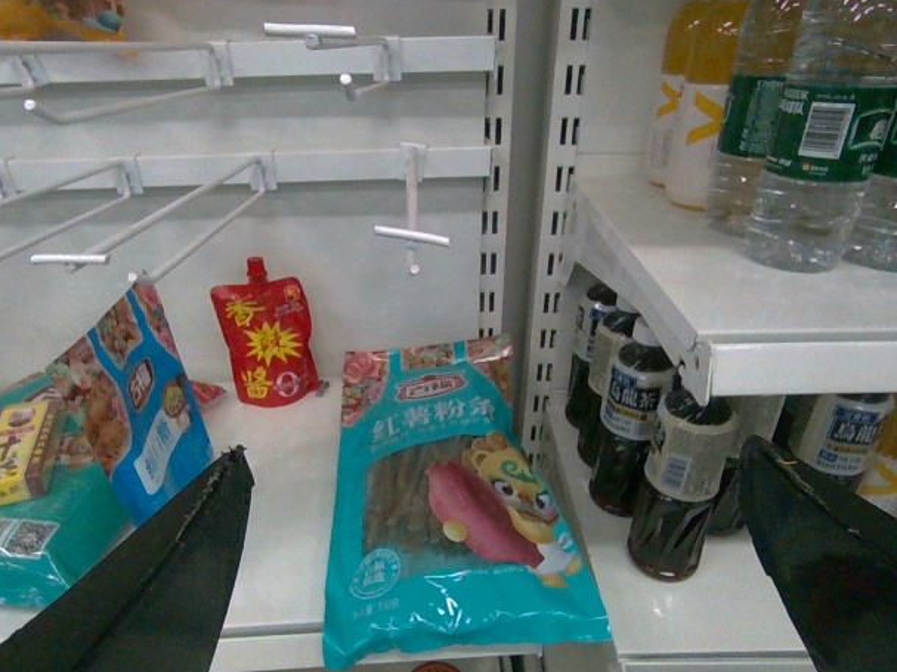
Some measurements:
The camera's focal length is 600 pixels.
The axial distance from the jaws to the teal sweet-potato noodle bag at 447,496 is 281 mm.
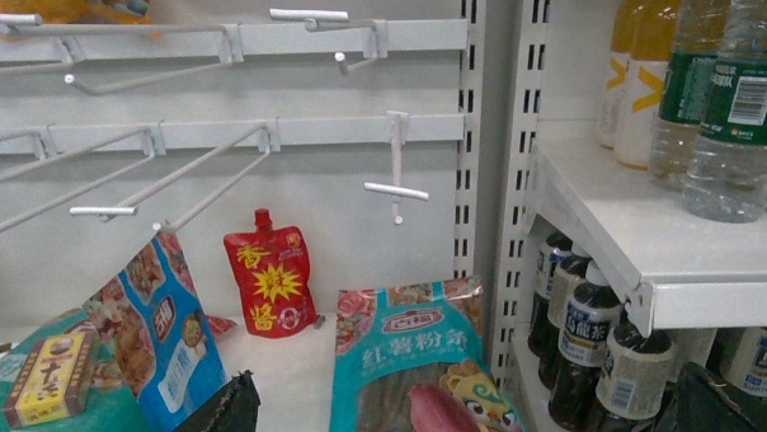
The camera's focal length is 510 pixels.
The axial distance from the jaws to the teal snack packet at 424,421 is 274 mm.
